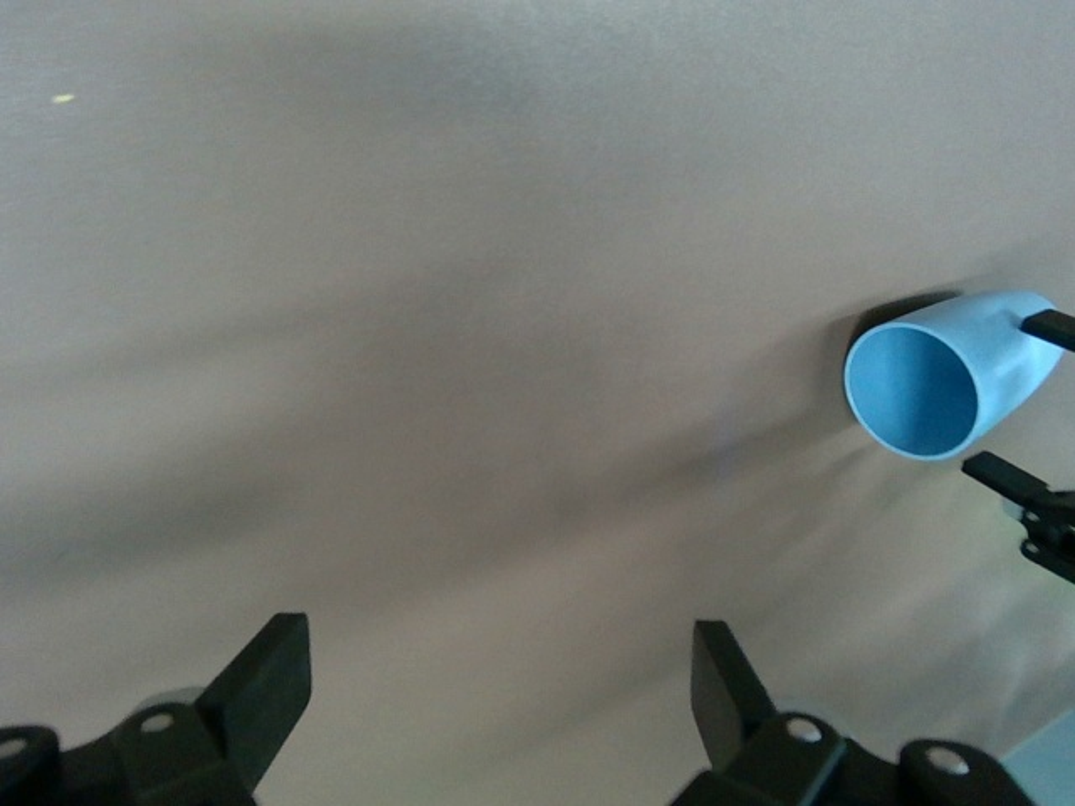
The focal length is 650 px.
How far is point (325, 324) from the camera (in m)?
0.242
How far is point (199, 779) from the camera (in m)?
0.084
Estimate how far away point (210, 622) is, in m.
0.270
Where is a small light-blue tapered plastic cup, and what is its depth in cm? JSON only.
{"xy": [938, 373], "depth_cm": 38.7}
